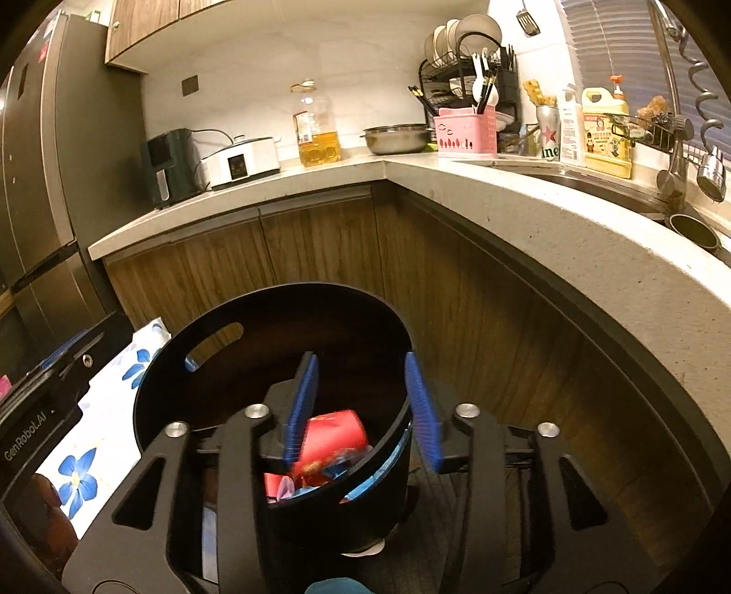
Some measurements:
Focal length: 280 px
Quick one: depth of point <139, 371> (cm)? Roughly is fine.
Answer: 30 centimetres
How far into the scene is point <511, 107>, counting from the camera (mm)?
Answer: 735 millimetres
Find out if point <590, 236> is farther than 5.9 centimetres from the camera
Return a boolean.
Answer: true
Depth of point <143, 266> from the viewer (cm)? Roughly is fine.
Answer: 66 centimetres
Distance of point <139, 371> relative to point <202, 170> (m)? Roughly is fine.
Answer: 1.00 metres
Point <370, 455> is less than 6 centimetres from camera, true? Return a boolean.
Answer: false
